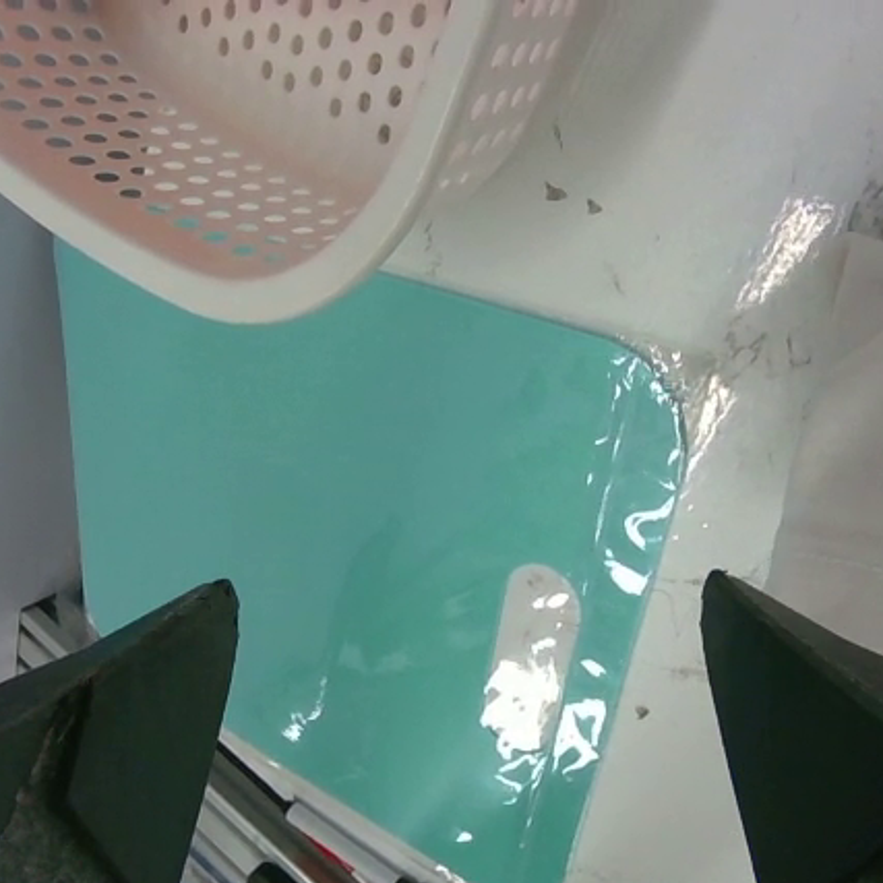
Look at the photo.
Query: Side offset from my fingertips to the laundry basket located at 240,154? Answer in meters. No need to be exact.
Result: 0.08 meters left
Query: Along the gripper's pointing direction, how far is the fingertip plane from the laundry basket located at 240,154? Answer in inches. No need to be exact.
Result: Roughly 7 inches
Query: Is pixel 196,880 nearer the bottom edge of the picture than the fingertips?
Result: Yes
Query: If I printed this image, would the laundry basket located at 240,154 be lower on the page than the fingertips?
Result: No
